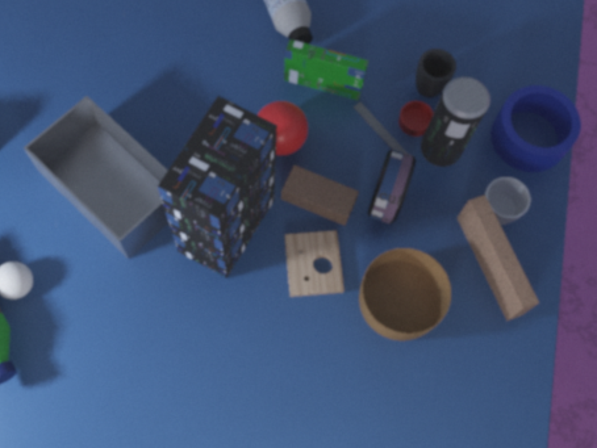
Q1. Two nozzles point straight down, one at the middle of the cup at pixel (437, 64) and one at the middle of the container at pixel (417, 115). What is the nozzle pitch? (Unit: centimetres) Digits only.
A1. 5.8

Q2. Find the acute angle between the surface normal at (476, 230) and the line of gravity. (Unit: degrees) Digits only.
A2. 89

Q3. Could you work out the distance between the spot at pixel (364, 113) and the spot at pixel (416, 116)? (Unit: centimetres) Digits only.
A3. 6.6

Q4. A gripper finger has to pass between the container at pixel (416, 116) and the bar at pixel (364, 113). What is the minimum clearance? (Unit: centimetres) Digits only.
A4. 1.7

